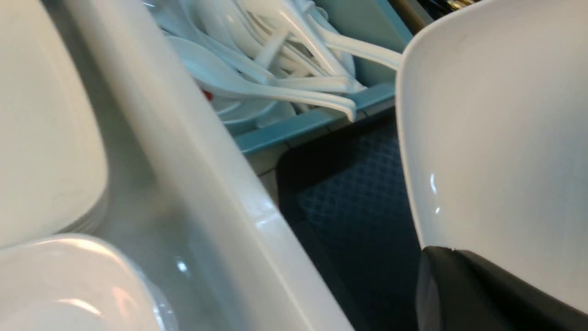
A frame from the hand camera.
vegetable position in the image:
not in the image
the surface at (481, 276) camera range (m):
0.10
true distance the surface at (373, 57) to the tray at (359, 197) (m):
0.13
